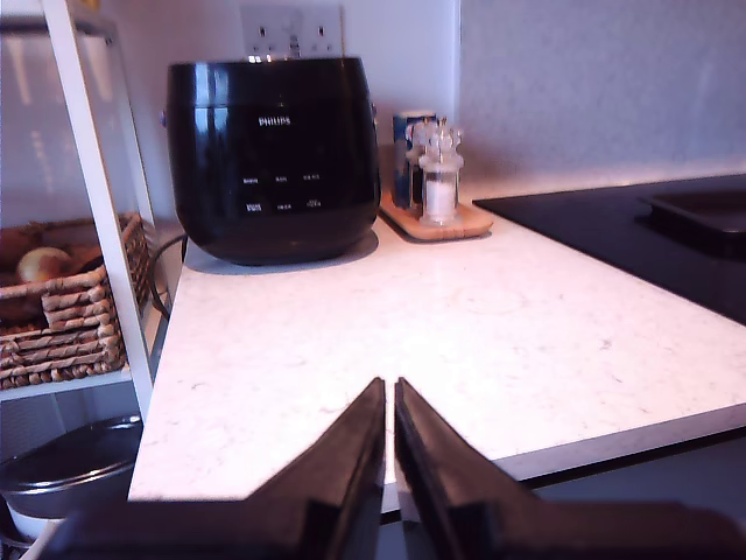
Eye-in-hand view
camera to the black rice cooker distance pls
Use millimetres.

548 mm

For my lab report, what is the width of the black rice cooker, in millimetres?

221 mm

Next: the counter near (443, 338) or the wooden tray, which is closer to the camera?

the counter

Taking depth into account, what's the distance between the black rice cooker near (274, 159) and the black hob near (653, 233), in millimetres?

504 mm

